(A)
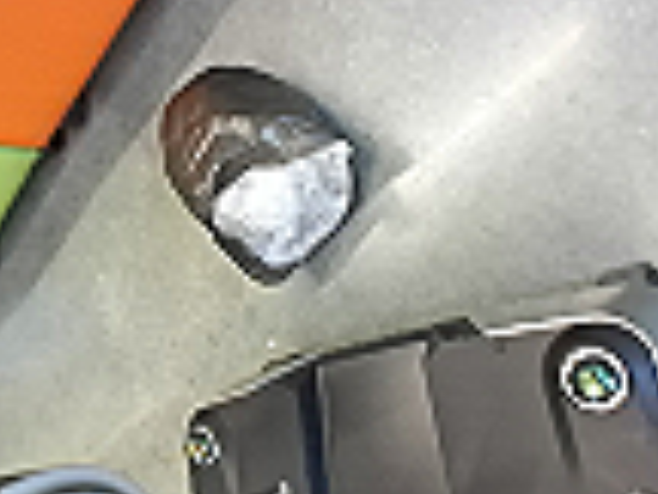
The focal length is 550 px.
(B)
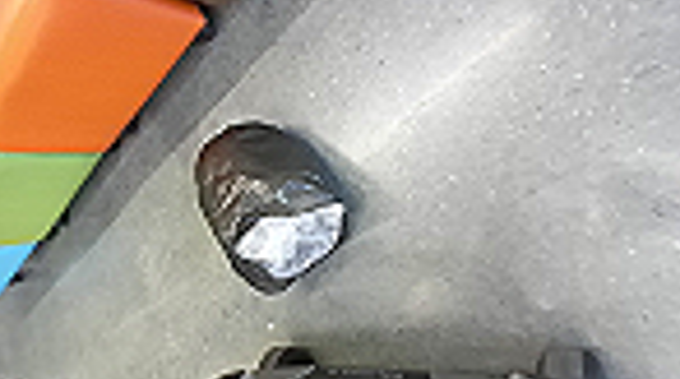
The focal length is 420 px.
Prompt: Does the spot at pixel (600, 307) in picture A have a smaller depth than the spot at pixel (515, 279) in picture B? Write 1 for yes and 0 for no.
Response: 1

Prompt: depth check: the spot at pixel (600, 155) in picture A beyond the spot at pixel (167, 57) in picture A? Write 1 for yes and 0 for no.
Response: 0

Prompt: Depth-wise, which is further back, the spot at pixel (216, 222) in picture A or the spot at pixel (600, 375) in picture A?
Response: the spot at pixel (216, 222) in picture A

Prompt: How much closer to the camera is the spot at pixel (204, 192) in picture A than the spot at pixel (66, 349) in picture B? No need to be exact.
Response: 84 cm

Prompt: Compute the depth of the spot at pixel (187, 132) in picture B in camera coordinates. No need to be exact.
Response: 120 cm

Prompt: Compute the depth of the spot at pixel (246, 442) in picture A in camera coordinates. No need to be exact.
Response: 74 cm

